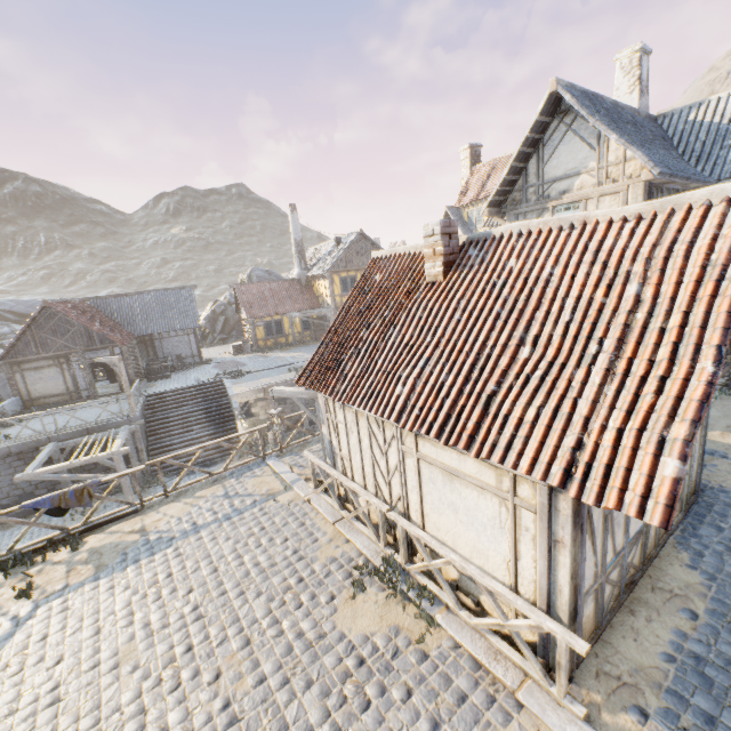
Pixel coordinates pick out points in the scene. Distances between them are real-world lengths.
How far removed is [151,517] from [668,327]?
37.4 feet

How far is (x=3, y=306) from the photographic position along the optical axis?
34.6 metres

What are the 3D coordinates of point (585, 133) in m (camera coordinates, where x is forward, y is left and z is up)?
(10.42, -6.27, 6.63)

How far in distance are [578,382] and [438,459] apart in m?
2.37

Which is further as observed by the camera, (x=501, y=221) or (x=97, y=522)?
(x=501, y=221)

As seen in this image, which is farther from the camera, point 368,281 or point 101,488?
point 101,488

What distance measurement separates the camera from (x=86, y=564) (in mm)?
8070

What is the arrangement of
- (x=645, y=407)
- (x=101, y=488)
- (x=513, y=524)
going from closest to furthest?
(x=645, y=407)
(x=513, y=524)
(x=101, y=488)

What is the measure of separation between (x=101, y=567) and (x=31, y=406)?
18.7 m

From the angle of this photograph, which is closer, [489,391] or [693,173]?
[489,391]

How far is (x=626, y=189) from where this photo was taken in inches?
387

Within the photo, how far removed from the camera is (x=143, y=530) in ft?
29.6

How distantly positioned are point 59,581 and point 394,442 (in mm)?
7662

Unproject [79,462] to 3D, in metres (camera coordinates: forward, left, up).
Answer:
(14.23, 11.14, -3.76)

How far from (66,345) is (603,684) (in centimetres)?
2643

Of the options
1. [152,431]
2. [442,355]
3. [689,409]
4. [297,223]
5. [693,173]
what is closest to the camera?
[689,409]

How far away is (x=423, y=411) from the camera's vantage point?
6.04m

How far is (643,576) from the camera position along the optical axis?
6.24m

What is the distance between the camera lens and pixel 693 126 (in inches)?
502

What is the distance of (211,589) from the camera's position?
276 inches

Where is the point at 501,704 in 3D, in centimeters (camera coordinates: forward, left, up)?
(468, -175, -434)

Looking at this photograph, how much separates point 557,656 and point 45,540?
1101cm

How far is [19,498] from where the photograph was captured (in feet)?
53.5
